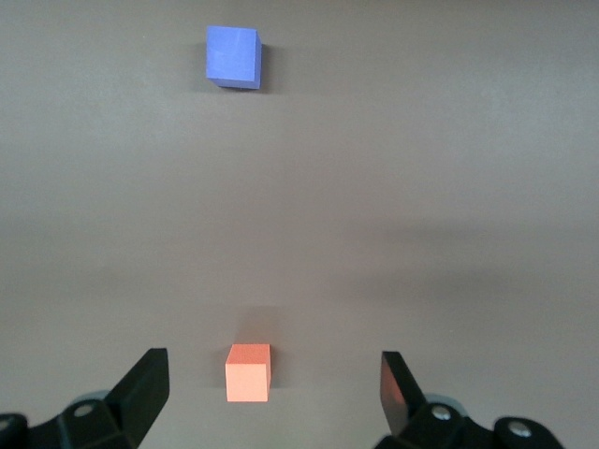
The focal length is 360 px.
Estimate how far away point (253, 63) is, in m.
0.44
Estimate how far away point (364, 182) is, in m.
0.53
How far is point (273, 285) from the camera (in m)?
0.56
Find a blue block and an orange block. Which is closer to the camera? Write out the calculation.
Blue block: pixel (234, 49), depth ~ 43.8 cm
Orange block: pixel (248, 360), depth ~ 54.2 cm
Compare the depths: 43.8 < 54.2
Closer: blue block
